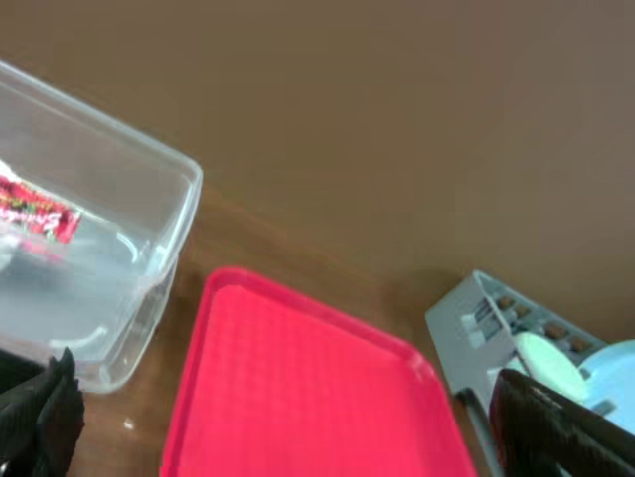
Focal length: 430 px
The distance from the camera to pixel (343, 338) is 19 in.
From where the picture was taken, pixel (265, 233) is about 23 in away.
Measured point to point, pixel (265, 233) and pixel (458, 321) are 11 in apart.
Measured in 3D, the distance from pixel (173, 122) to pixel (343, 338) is 13 in.
